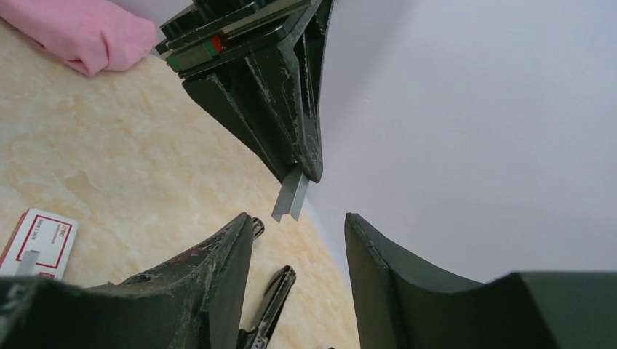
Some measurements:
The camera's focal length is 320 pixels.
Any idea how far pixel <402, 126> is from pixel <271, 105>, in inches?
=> About 21.9 in, straight-line.
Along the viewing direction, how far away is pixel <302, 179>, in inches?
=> Looks like 6.9 in.
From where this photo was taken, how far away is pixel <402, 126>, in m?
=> Maybe 0.655 m.
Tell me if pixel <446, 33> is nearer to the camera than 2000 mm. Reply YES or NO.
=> YES
